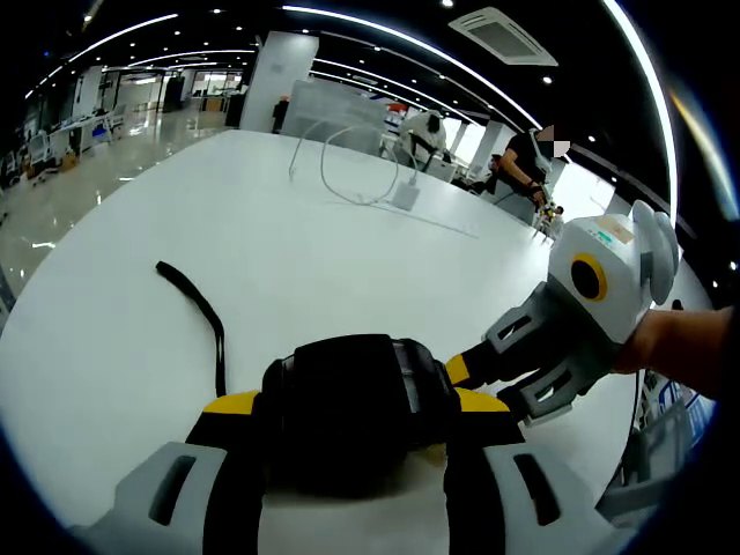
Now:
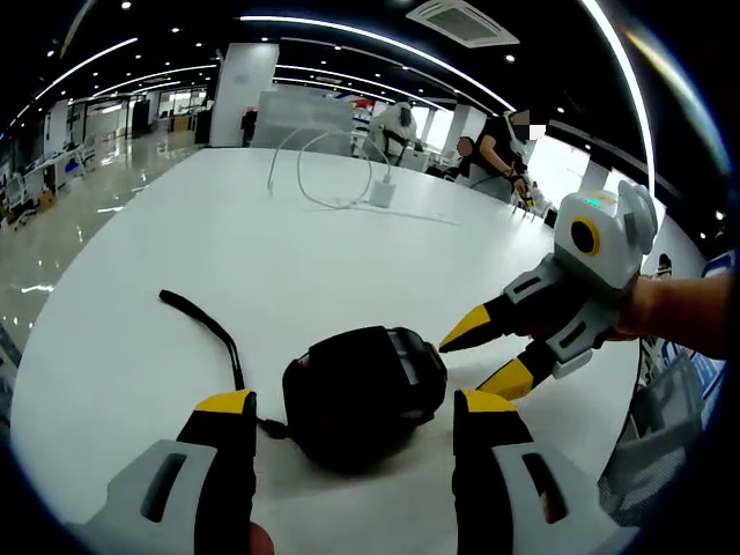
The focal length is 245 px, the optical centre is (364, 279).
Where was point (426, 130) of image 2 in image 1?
[456, 142]
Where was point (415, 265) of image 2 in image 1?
[431, 273]
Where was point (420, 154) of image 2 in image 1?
[447, 165]
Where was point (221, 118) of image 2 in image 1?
[254, 104]
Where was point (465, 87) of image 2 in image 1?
[499, 103]
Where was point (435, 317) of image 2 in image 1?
[445, 331]
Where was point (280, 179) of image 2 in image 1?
[302, 169]
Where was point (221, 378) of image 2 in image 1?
[207, 369]
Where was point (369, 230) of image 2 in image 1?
[387, 231]
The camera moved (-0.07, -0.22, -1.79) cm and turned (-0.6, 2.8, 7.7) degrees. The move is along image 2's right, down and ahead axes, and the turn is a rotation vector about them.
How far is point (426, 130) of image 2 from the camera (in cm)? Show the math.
Match in image 1: (456, 142)
Lens distortion: too large to triangulate
Depth ≈ 547.8 cm
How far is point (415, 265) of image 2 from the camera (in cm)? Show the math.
Match in image 1: (431, 273)
Lens distortion: small
Without the rotation = (431, 273) rotated by (0.6, -2.8, -7.7) degrees = (417, 263)
Parallax in x = 417 − 415 = 2 px, too small to triangulate
Depth ≈ 34.9 cm
